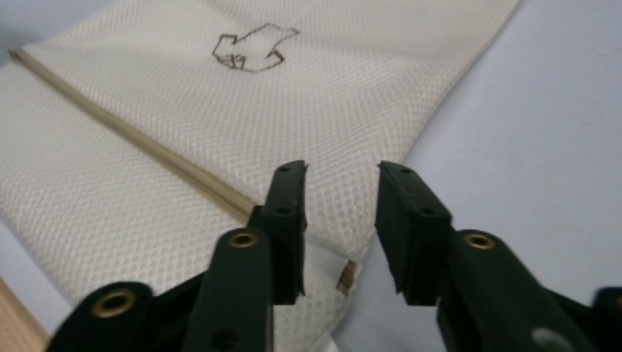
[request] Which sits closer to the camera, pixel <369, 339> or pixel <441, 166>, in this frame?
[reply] pixel <369, 339>
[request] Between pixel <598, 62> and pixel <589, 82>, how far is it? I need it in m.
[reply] 0.027
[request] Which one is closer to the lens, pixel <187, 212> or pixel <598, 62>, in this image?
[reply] pixel <187, 212>
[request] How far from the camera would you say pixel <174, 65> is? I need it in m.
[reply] 0.270
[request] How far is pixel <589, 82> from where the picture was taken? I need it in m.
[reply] 0.225
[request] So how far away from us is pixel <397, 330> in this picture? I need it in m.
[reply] 0.138
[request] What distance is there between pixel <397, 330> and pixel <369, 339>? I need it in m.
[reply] 0.013
